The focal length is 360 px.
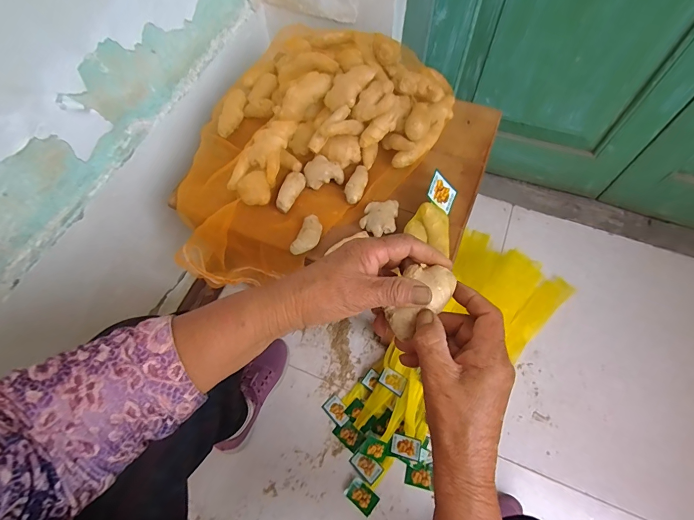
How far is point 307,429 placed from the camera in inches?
31.22

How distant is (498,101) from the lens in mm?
902

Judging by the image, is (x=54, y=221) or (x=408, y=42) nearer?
(x=54, y=221)

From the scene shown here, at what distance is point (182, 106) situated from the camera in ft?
2.11

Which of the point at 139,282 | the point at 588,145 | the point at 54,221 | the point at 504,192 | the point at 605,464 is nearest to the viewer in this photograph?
the point at 54,221

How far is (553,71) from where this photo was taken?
807mm

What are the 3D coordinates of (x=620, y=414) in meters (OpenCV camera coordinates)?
(0.615, 0.347, 0.814)

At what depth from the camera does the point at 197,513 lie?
29.05 inches

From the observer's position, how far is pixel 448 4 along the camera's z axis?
2.485 ft

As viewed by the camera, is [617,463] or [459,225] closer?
[459,225]

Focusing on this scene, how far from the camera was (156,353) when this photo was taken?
0.27m

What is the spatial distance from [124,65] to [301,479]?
0.80 metres

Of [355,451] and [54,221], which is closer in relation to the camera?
[54,221]

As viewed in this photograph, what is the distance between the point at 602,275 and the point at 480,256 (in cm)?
36.3

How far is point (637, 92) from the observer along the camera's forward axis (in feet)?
2.63

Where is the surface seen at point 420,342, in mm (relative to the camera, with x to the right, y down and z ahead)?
(54, 61, 266)

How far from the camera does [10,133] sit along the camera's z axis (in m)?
0.44

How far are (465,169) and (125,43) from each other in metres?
0.52

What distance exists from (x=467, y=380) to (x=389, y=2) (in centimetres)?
67.8

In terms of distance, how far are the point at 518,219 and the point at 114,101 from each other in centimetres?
98.0

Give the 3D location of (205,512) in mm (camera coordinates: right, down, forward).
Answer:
(-290, 516, 740)

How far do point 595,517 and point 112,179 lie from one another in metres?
1.09

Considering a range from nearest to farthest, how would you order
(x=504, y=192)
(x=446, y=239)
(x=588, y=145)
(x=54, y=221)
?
(x=446, y=239)
(x=54, y=221)
(x=588, y=145)
(x=504, y=192)
